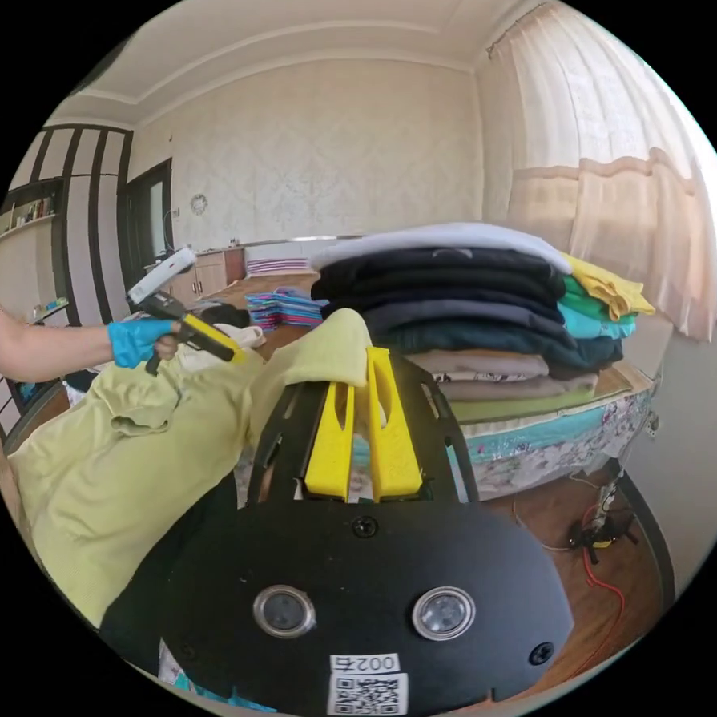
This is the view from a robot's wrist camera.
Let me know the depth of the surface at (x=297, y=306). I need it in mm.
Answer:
760
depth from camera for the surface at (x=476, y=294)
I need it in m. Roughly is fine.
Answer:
0.27
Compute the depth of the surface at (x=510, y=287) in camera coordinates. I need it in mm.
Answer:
255
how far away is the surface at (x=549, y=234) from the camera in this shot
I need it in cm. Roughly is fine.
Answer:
95
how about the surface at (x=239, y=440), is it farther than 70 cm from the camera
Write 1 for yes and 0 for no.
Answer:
0
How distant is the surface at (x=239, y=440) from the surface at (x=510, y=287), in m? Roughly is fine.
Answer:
0.48
